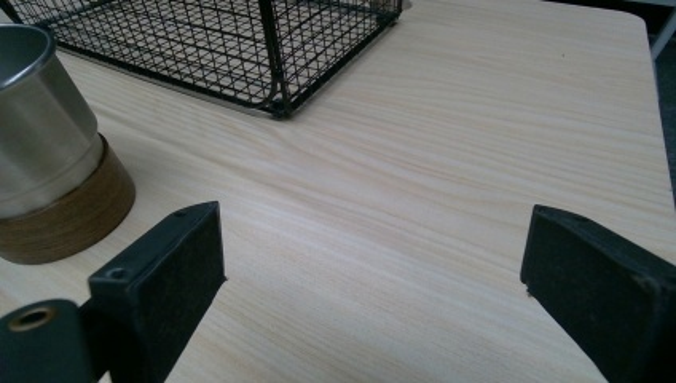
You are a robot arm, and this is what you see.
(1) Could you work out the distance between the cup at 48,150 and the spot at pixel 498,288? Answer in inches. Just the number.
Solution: 7.8
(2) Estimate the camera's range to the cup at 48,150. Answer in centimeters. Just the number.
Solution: 14.0
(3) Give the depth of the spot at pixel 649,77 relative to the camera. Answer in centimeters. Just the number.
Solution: 27.2
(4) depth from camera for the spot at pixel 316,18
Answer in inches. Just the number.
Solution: 14.4
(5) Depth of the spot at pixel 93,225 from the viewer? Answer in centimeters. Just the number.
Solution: 17.1
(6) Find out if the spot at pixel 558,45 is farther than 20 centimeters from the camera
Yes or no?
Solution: Yes.
